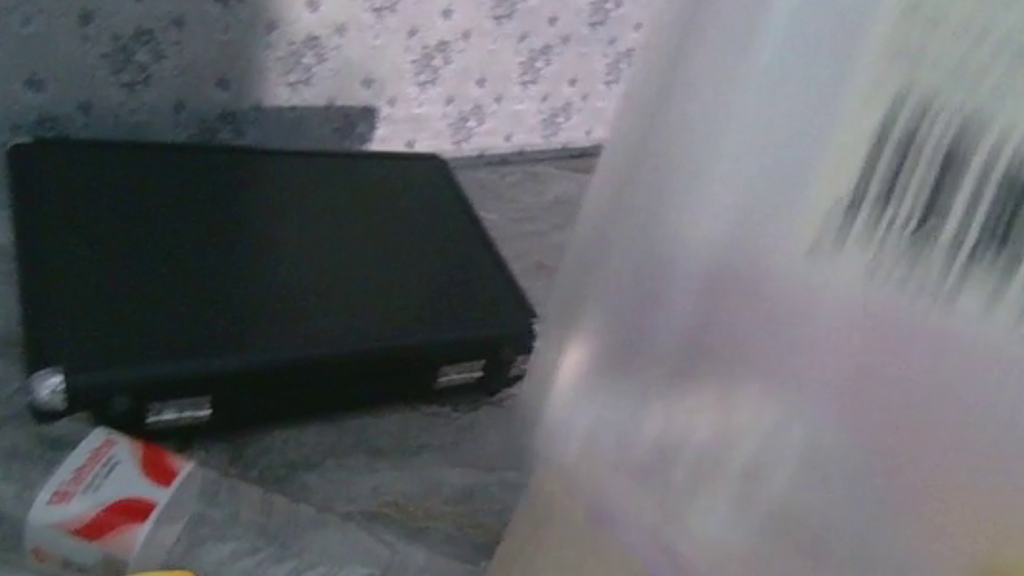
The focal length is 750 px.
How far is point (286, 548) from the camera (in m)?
0.369
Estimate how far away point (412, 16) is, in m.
0.597
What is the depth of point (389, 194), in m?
0.553
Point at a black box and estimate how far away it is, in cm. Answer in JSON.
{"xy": [253, 270], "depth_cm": 45.2}
